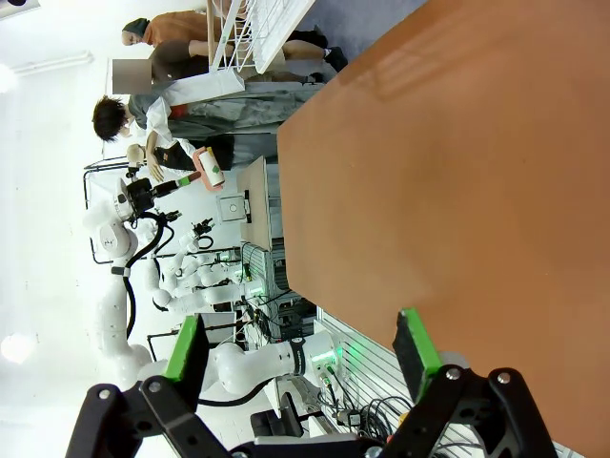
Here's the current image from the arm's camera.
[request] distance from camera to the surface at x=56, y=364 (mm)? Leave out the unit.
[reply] 2515
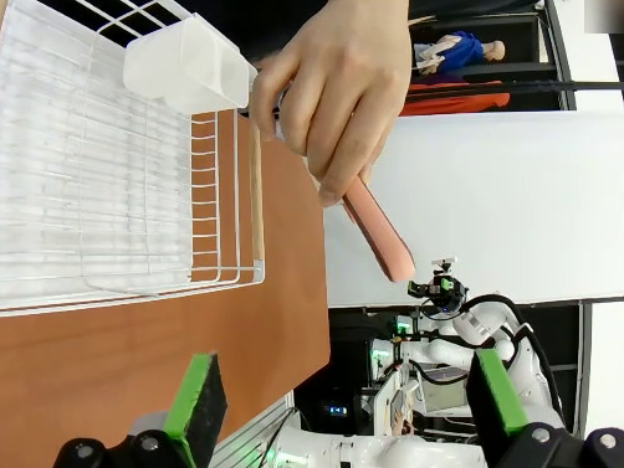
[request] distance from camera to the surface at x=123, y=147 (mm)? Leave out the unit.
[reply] 539
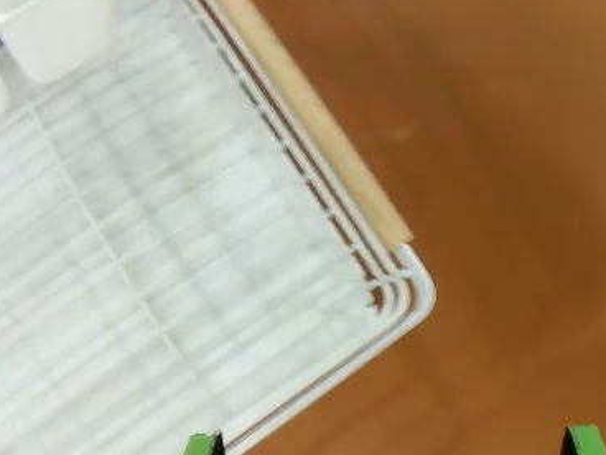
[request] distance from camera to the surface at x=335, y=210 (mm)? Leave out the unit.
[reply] 380
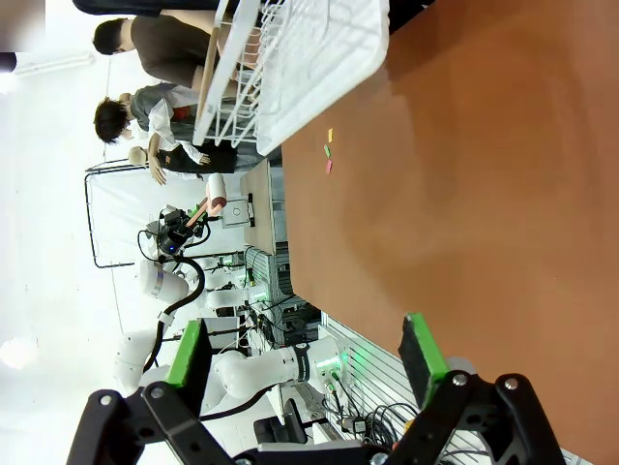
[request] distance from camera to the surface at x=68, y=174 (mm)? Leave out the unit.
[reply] 2590
